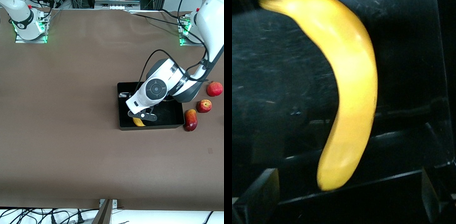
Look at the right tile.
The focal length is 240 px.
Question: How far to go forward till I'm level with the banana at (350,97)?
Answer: 33 millimeters

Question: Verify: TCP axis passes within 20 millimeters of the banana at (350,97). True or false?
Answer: False

